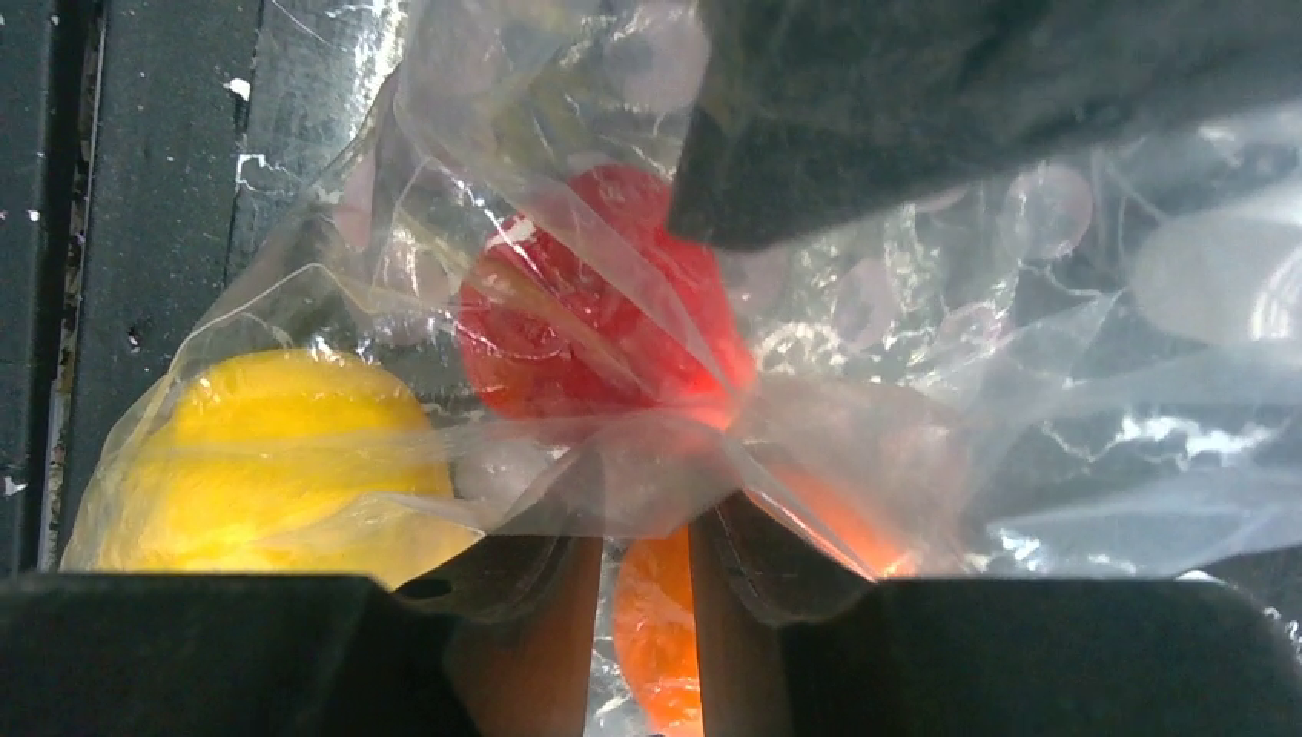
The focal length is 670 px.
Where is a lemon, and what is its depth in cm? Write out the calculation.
Position in the image: (260, 484)
Opposite edges: (127, 455), (447, 473)
Span in pixels = sqrt((447 - 127)**2 + (473 - 455)**2) = 321 px
Actual span ~ 6.9 cm
Distance from the camera = focal length * actual span / span in pixels = 670 * 6.9 / 321 = 14.4 cm
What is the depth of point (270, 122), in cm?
15.2
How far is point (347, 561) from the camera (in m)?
0.13
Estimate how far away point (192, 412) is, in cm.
14.0
